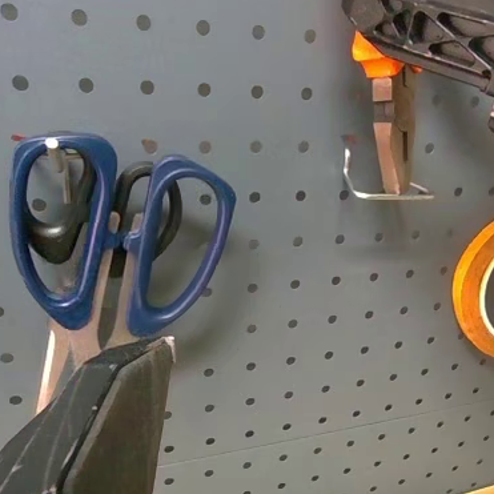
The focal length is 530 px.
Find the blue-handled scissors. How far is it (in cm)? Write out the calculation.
Location: (72, 308)
Edge pixels: (21, 274), (227, 238)
Size in pixels = √((227 - 21)² + (274 - 238)²) = 209 px
True size ≈ 8.5 cm
Distance = focal length × true size / size in pixels = 530 × 8.5 / 209 = 21.6 cm
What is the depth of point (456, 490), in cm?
42.5
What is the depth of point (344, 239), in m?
0.285
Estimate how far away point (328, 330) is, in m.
0.309
